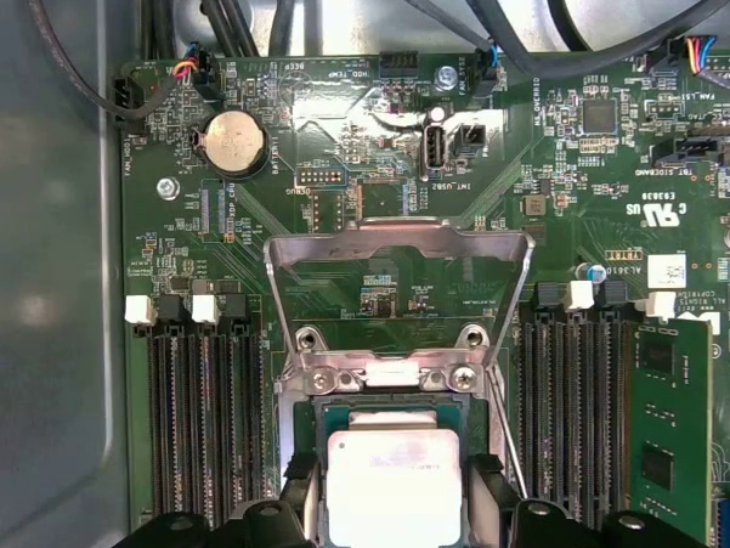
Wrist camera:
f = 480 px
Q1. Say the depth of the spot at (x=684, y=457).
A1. 5.3 inches.

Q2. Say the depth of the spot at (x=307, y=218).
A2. 6.4 inches.

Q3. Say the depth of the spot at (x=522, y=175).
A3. 6.4 inches.

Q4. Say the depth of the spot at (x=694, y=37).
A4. 5.7 inches.

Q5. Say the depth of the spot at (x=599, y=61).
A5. 6.1 inches.

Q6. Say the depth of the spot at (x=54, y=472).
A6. 5.1 inches.

